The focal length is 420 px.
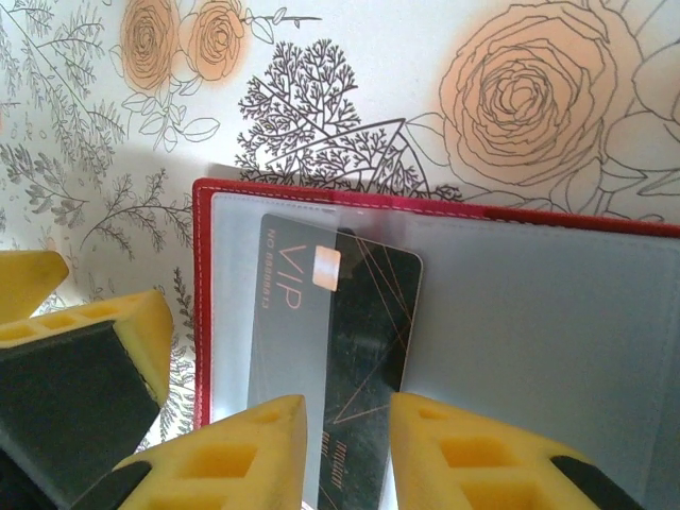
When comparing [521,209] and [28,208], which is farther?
[28,208]

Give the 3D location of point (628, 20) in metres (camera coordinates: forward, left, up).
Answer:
(0.079, -0.055, 0.045)

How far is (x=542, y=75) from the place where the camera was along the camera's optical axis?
0.09 m

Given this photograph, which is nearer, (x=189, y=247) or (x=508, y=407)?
(x=508, y=407)

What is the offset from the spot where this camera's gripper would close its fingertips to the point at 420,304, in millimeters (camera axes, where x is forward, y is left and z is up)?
(11, -18, 23)

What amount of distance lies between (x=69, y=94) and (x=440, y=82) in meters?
0.19

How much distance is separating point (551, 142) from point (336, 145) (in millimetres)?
57

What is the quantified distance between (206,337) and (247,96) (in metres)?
0.09

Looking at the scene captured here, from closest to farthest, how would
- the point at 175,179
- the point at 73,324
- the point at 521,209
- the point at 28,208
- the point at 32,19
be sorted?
1. the point at 521,209
2. the point at 73,324
3. the point at 175,179
4. the point at 32,19
5. the point at 28,208

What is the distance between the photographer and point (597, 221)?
3.28 inches

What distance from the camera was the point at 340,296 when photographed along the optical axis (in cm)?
11.9

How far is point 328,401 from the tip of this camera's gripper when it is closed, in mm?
32

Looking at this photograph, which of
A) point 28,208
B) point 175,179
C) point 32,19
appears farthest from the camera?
point 28,208

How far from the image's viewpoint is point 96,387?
117mm

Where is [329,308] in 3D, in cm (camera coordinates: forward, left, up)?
(12.1, 0.4, -1.6)

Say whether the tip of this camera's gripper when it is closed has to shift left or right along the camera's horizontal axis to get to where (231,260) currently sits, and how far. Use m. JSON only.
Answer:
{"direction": "left", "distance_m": 0.041}

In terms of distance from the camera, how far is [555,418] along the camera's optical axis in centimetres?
9.0

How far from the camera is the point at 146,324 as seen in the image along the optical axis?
0.14m

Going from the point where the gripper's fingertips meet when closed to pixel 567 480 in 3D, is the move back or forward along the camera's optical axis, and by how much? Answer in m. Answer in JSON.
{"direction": "back", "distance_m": 0.036}

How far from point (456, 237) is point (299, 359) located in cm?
6.4

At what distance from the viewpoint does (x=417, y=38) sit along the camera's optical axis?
0.10 meters

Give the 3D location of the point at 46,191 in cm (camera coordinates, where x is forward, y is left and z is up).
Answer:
(23.0, 16.7, 3.5)

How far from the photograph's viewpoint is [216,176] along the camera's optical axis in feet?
0.49

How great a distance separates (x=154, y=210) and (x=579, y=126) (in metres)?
0.16

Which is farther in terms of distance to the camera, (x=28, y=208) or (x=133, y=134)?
(x=28, y=208)

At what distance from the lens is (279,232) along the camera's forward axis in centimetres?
13.0
